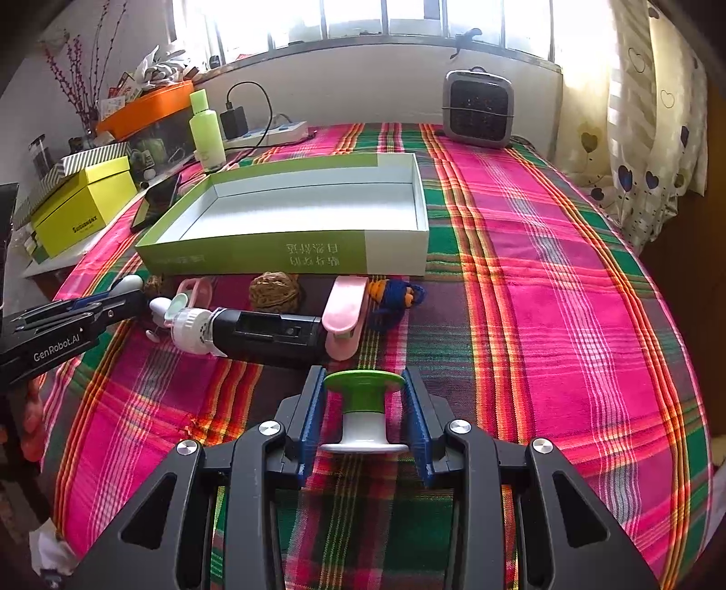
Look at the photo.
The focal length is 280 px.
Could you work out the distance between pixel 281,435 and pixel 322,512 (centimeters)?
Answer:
5
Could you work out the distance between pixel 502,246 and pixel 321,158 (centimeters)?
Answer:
19
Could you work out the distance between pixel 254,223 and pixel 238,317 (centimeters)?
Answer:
14
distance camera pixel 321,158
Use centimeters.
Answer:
26
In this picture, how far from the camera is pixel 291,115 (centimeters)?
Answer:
56
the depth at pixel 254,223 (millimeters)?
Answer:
242
